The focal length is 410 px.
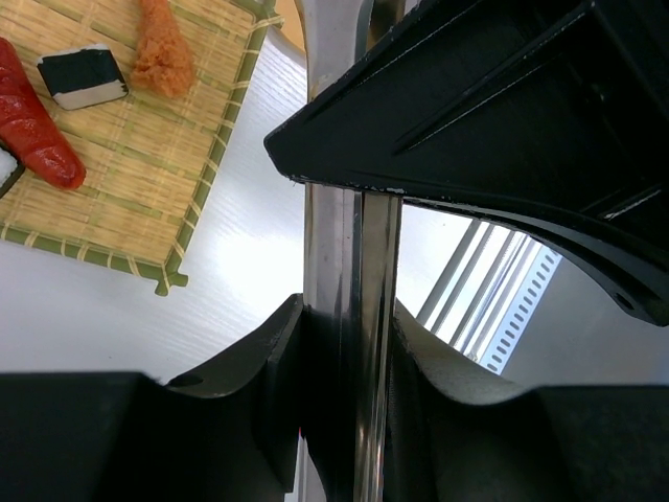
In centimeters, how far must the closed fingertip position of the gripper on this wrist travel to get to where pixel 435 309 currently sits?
28.4

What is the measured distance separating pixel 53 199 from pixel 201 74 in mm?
129

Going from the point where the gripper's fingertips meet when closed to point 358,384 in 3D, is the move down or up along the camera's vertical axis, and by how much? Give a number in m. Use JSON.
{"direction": "down", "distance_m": 0.018}

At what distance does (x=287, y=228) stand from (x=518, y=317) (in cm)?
29.3

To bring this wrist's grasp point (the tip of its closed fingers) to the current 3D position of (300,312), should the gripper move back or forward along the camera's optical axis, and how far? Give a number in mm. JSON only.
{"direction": "back", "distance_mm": 27}

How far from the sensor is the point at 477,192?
95 mm

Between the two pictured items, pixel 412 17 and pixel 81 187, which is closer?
pixel 412 17

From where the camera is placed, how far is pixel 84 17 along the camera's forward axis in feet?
0.848

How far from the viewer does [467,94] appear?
0.093 metres

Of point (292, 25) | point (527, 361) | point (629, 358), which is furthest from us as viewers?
point (629, 358)

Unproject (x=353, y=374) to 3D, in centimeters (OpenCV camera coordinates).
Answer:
(0.4, 3.4, 11.4)

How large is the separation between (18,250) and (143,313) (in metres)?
0.088

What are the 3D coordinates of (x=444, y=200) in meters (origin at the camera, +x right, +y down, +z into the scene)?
(0.026, -0.013, 0.100)

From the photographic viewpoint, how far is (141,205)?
284 mm

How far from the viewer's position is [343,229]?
11.5 centimetres

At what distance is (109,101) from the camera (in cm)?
27.0

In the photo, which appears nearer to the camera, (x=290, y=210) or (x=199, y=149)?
(x=199, y=149)

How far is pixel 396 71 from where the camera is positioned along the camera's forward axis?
0.099 metres

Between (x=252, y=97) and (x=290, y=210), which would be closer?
(x=252, y=97)

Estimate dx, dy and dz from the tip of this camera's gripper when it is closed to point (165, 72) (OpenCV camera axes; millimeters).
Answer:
(-108, -130, 101)

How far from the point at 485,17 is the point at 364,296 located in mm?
75

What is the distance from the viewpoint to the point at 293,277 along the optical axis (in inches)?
13.60

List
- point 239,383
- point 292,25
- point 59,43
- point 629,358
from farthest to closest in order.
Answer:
1. point 629,358
2. point 292,25
3. point 59,43
4. point 239,383

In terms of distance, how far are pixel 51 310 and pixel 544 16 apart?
31.9 centimetres

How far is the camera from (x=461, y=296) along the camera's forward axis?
42.6cm

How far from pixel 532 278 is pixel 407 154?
42.1 centimetres

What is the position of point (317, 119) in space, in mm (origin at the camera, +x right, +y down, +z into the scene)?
(-6, -35, 107)
